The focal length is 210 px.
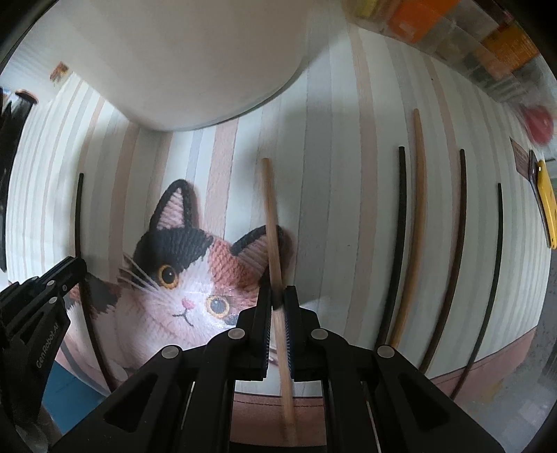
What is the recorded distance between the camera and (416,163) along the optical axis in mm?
135

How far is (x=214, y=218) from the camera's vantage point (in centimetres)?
13.8

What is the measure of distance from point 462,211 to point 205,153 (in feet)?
0.690

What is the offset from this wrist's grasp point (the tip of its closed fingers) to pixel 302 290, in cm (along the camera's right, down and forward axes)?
(1.4, -0.1, 0.7)

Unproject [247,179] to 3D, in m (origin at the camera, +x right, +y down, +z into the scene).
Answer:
(-0.021, -0.037, 0.138)

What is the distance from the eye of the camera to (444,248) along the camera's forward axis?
0.139 meters

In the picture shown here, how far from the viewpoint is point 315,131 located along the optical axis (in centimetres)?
13.8

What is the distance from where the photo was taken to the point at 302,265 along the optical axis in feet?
0.448

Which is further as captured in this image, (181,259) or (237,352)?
(181,259)

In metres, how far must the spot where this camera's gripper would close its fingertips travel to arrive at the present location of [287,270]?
0.016

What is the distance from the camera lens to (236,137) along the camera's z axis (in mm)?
138

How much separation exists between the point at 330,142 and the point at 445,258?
135 mm

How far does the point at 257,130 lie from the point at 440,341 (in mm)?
227

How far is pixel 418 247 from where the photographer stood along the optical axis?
139 millimetres

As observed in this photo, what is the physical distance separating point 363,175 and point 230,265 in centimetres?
10.8

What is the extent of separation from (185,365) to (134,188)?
14.1 centimetres

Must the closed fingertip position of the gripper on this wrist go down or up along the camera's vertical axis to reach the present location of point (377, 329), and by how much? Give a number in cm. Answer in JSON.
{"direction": "down", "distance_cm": 3.1}

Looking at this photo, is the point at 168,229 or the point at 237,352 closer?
the point at 237,352

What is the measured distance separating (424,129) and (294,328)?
0.184 m

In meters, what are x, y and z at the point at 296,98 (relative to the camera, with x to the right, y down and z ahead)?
(0.013, -0.104, 0.138)

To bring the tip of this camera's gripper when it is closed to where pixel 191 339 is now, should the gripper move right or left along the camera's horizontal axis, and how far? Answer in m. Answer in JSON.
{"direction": "left", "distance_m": 0.065}

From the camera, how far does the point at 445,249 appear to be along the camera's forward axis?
0.457 ft

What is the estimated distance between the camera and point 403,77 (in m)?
0.136

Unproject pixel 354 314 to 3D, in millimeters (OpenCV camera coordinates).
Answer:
(52, 54, 135)

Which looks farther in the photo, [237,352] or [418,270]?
[418,270]
